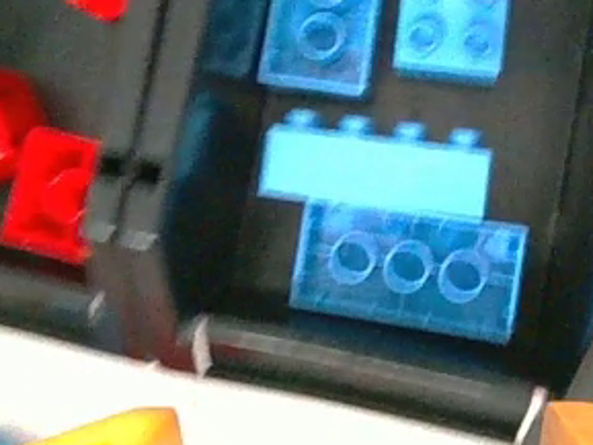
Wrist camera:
As seen in the photo, which lies farther from the camera: the surface at (93, 368) or the containers seen at (169, 62)? the surface at (93, 368)
Give the depth of the surface at (35, 243) relative to the camera. No need to be exact. around 23 cm
How far is it from the containers seen at (169, 62) over to the surface at (93, 368)? No need to be exact. around 13 cm
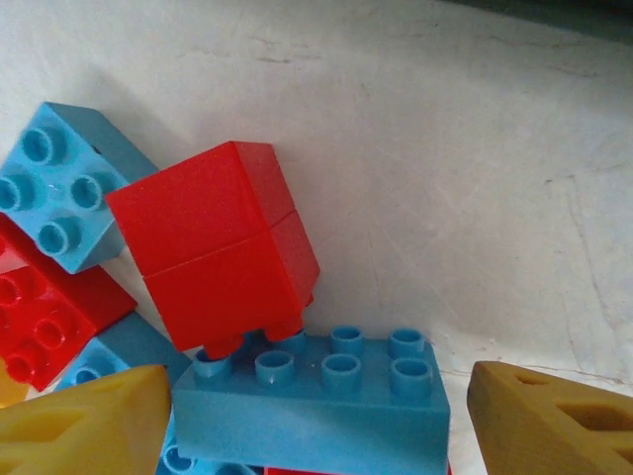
As seen in the photo, which lies farther from the camera: the surface at (42, 99) or the long blue brick seen at (316, 411)? the surface at (42, 99)
Give the depth of the surface at (185, 142) relative to the camera. No need to be exact. around 11 cm
How far is it from the surface at (185, 142) over to the surface at (340, 222)? No need to be exact. around 5 cm
